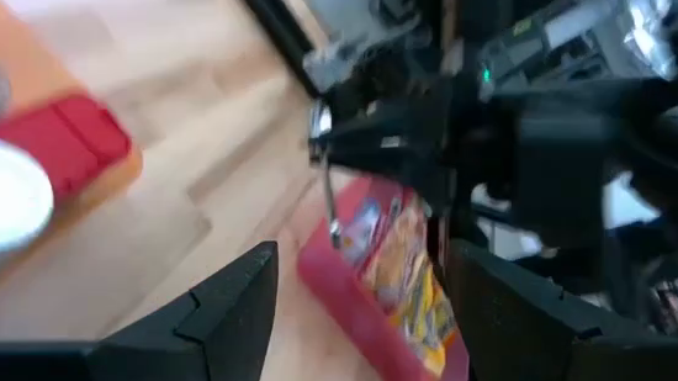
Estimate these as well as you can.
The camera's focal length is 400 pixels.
Question: how far is point x=24, y=8 from point x=25, y=207 in real life
In inches, please.
Answer: 9.2 inches.

Question: Of point x=25, y=287 and point x=337, y=255, which sits deeper in the scene?
Answer: Point x=337, y=255.

Question: Please report the distance between the lens and point x=24, y=8. In inches, please.
Answer: 11.8 inches.

